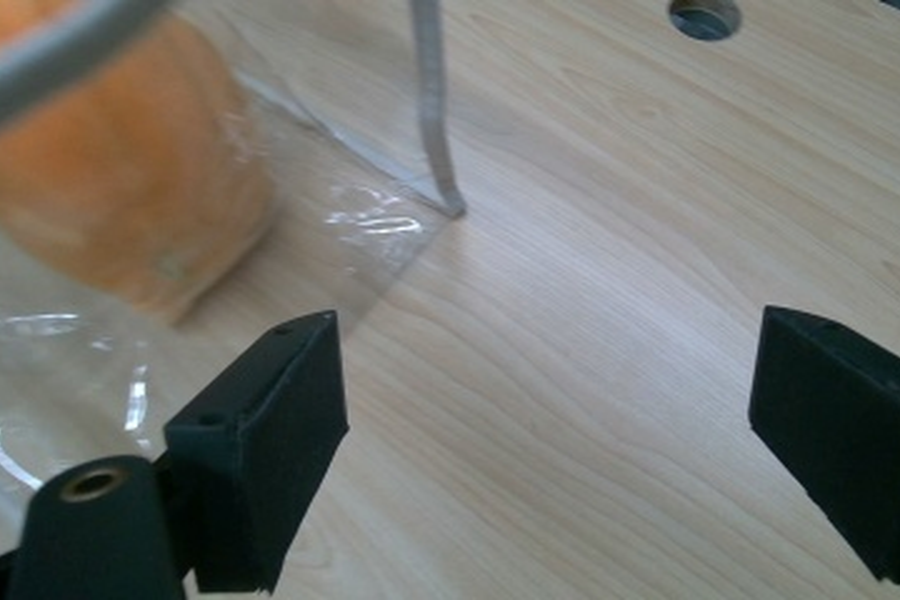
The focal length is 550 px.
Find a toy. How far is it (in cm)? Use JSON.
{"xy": [123, 188], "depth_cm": 21.3}
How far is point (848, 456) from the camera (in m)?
0.076
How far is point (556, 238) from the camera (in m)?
0.299
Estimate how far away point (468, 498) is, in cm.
24.9
